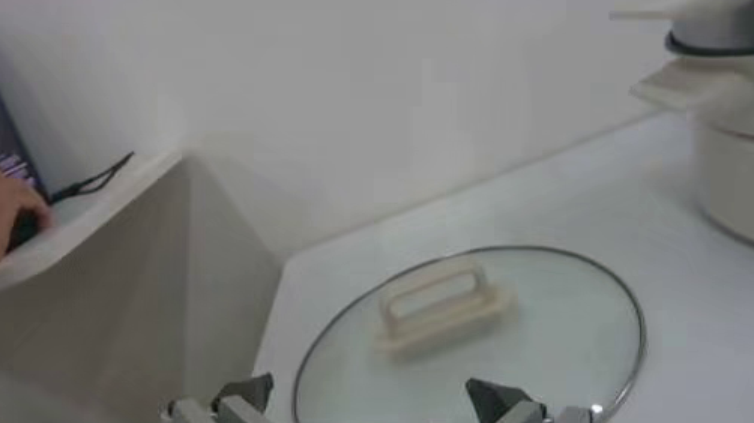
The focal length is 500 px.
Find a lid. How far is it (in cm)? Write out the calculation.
Position in the image: (518, 317)
Edge pixels: (313, 346), (645, 333)
Apparent span = sqrt((645 - 313)**2 + (346 - 333)**2) = 332 px
Physical span ~ 27.9 cm
Depth = focal length * physical span / apparent span = 500 * 27.9 / 332 = 42.0 cm
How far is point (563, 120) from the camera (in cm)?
62.9
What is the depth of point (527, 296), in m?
0.417
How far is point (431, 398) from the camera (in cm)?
36.4
